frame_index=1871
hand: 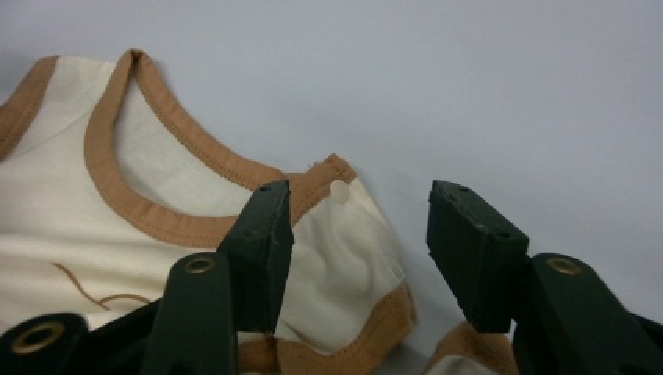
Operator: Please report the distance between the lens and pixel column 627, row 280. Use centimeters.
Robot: That's 11.8 centimetres.
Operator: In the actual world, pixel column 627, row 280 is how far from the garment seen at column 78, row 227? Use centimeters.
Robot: Around 20.0 centimetres.
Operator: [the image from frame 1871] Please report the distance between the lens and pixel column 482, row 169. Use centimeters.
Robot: Somewhere near 13.9 centimetres.
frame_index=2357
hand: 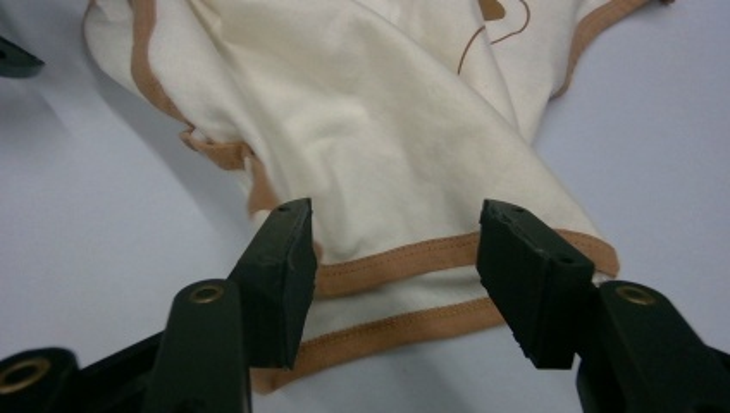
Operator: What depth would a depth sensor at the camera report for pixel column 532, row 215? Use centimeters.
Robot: About 9.0 centimetres.
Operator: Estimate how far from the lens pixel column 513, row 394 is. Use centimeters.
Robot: Estimated at 13.6 centimetres.
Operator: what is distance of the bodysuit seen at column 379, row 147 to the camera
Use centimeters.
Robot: I'd estimate 16.3 centimetres.
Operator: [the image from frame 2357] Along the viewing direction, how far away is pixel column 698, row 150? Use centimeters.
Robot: 18.3 centimetres or so.
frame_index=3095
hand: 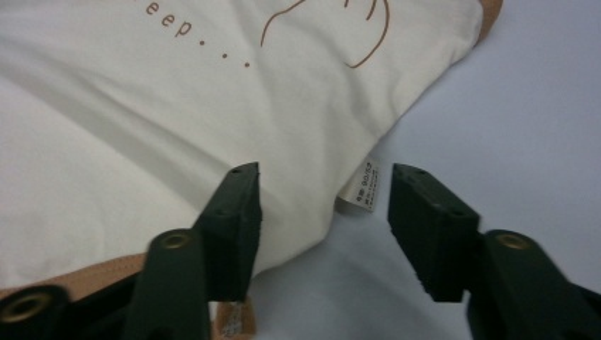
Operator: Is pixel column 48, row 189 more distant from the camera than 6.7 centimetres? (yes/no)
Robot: Yes.
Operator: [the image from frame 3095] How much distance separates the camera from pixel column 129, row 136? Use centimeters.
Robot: The camera is 14.6 centimetres from pixel column 129, row 136.
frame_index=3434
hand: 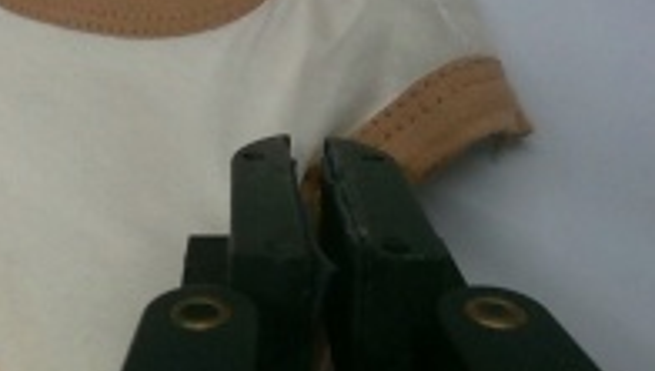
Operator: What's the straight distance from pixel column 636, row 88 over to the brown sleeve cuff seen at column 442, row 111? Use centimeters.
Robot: My estimate is 4.8 centimetres.
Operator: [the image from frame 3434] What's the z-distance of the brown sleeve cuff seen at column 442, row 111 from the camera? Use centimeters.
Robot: Its depth is about 10.4 centimetres.
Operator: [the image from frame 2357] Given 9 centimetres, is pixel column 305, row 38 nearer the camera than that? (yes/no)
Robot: No.
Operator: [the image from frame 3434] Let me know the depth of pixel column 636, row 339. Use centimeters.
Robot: That's 11.5 centimetres.
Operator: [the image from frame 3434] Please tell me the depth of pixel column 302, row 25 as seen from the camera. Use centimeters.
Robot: About 11.6 centimetres.
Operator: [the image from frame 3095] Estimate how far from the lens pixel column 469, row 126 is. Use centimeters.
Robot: 13.5 centimetres.
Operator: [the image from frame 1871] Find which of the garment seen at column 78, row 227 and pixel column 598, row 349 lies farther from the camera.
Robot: The garment seen at column 78, row 227 is the more distant one.
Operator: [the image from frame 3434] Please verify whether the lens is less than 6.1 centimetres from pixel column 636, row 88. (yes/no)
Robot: No.
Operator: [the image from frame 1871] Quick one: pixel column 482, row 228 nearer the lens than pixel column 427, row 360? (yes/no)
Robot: Yes.
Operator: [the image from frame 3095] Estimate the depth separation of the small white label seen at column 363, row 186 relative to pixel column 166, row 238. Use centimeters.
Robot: The small white label seen at column 363, row 186 is 6.1 centimetres farther back.
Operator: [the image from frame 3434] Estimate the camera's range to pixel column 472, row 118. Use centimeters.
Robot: Roughly 10.9 centimetres.
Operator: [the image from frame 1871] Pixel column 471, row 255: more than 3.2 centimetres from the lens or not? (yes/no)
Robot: Yes.
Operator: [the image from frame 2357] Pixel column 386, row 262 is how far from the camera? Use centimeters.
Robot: I'd estimate 14.4 centimetres.
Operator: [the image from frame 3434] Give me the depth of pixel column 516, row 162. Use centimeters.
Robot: Pixel column 516, row 162 sits about 12.6 centimetres away.
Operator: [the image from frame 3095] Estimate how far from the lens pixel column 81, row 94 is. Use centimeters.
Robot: Pixel column 81, row 94 sits about 15.8 centimetres away.
